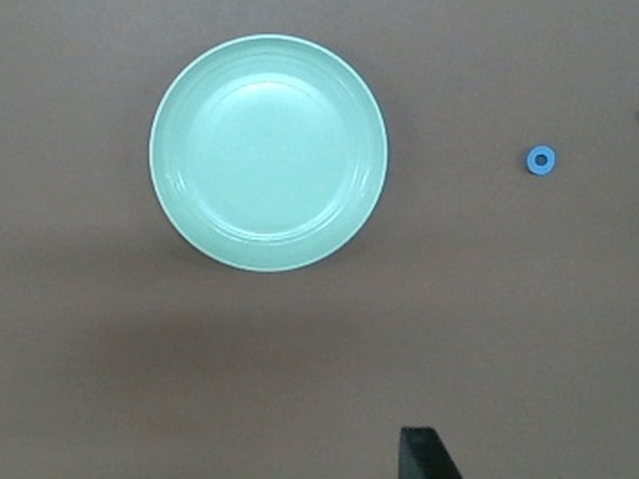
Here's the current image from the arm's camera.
- the round pale mint-green shallow plate width, estimated: 196 mm.
- sensor-to-round pale mint-green shallow plate distance: 597 mm.
